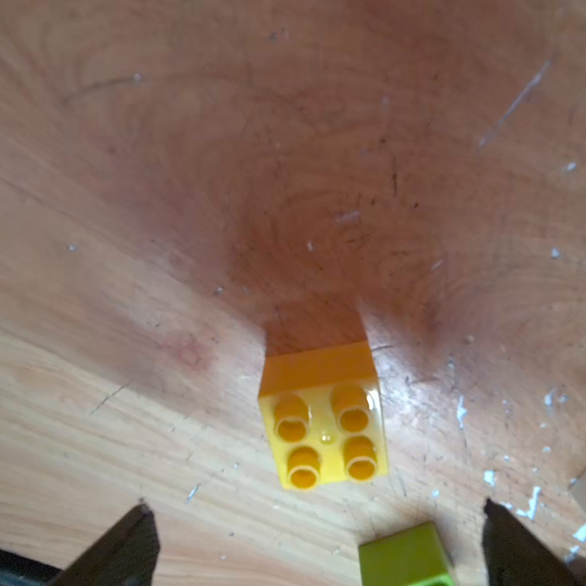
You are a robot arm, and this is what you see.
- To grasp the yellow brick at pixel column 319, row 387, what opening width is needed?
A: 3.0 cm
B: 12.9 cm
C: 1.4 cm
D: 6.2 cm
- A
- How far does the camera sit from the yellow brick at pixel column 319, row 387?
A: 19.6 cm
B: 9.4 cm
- B
